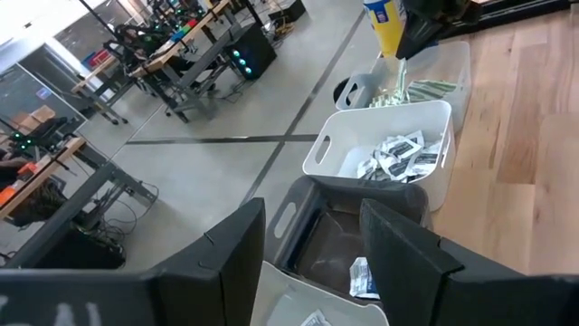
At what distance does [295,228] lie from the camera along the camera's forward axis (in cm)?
44.4

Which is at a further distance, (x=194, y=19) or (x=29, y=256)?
(x=194, y=19)

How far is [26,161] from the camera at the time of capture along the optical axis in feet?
8.074

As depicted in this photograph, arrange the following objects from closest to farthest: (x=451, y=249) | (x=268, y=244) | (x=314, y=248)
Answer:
(x=451, y=249) < (x=268, y=244) < (x=314, y=248)

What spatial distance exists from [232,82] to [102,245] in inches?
94.91

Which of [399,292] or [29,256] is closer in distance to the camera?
[399,292]

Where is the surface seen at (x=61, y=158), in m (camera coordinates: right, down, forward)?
(-1.836, -0.060, 2.309)

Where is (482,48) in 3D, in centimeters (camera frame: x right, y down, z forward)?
(35.8, -21.9, 54.3)

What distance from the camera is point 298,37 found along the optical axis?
149.82 inches

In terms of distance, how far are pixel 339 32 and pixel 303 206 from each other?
126.79 inches

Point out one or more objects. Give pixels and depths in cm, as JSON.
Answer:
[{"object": "dark bin", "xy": [311, 236], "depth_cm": 46.1}]

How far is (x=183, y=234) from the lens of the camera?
87.49 inches

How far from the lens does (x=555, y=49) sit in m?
0.454

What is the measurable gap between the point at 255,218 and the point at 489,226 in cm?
35.4

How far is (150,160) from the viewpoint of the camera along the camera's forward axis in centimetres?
360.7

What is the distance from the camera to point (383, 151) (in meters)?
0.452

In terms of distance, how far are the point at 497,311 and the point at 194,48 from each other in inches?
155.41

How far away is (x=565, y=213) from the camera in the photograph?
0.309m
